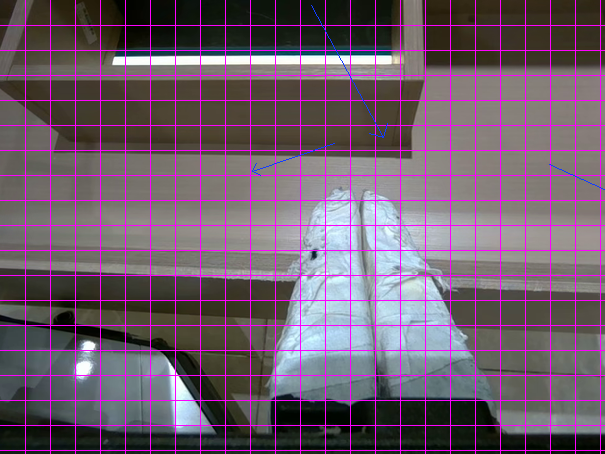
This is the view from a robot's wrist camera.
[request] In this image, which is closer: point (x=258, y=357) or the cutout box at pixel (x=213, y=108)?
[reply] the cutout box at pixel (x=213, y=108)
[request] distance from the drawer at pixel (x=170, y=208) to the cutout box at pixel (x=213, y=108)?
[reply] 12.8 cm
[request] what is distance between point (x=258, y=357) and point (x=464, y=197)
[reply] 40.5 cm
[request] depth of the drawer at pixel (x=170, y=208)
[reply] 47.9 cm
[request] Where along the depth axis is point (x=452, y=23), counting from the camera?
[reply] 51.9 cm
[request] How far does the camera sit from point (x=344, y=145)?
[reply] 48.0 cm
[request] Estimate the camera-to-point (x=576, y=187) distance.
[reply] 43.4 cm
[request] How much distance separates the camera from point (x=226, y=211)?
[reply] 47.1 cm
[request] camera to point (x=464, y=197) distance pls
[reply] 44.5 cm
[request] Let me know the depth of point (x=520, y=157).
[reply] 45.3 cm
